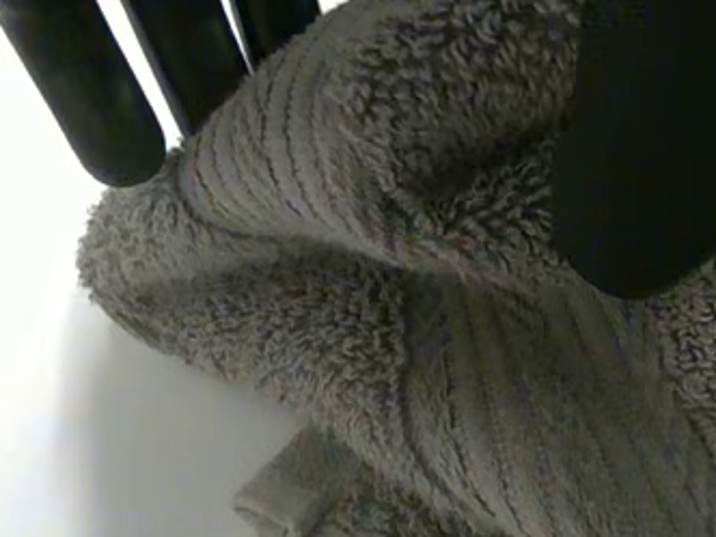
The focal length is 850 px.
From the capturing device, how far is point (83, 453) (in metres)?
0.25

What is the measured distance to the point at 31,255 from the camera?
12.33 inches

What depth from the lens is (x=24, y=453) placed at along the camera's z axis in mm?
253

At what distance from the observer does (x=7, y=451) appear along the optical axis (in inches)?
10.04

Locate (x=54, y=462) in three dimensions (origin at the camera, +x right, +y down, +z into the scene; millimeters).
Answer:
(-87, 56, 249)

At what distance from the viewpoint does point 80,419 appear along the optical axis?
0.26 meters

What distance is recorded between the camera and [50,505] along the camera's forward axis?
23.8 cm

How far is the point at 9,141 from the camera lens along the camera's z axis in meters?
0.38

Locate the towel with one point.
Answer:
[499,397]

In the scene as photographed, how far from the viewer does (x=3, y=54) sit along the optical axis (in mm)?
460
